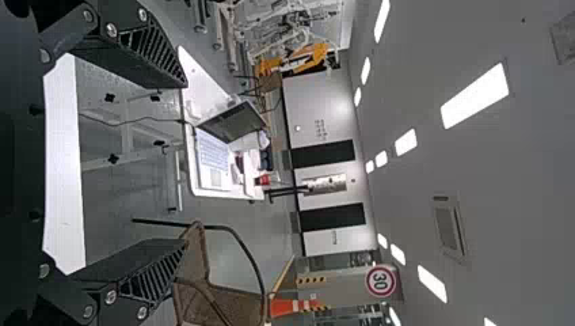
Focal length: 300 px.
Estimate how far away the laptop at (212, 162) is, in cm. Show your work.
True size ~ 23.5 cm
Endpoints: (211, 136), (214, 189)
Size in pixels = sqrt((214 - 211)**2 + (189 - 136)**2) = 53 px
Depth = focal length * true size / size in pixels = 300 * 23.5 / 53 = 133.0 cm
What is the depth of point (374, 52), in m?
6.368
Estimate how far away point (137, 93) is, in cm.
125.5
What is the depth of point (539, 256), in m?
2.334
